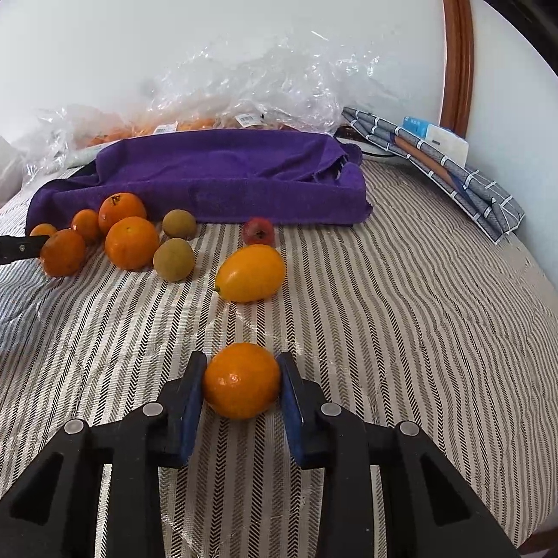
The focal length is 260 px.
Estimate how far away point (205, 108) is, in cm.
42.1
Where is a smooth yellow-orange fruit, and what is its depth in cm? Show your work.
Location: (242, 376)
Opposite edges: (202, 380), (280, 380)
Span in the image = 280 - 202 = 78 px
Real span ≈ 3.0 cm
Distance = focal length · real span / span in the image = 260 · 3.0 / 78 = 10.0 cm
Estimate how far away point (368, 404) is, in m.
0.109
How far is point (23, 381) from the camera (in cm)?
11.5
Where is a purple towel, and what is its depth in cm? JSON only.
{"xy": [287, 189], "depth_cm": 19.1}
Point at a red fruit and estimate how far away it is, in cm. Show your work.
Location: (259, 231)
Opposite edges: (242, 230), (274, 232)
Span in the image = √((274 - 242)² + (232 - 230)²) = 32 px
Real span ≈ 2.3 cm
Distance = focal length · real span / span in the image = 260 · 2.3 / 32 = 18.7 cm
